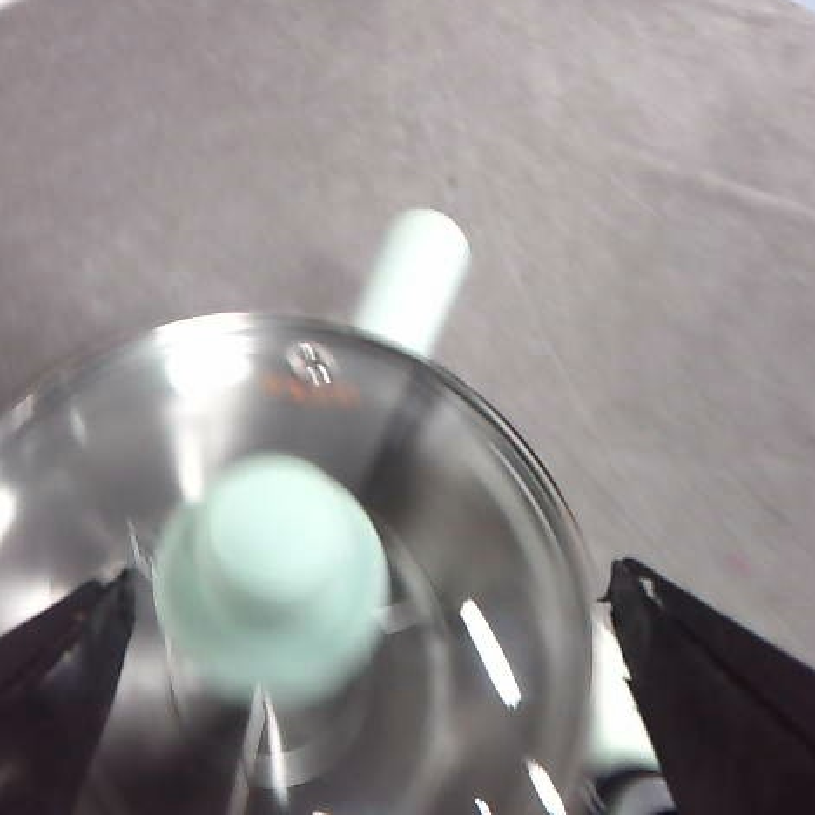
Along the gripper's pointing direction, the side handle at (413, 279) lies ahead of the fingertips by 16.7 cm.
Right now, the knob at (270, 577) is 4.0 cm from the gripper tips.
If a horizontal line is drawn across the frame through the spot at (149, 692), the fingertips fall above it.
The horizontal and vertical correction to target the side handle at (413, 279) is 1.3 cm to the right and 1.3 cm up.
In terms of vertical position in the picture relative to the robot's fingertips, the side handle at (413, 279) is further up.
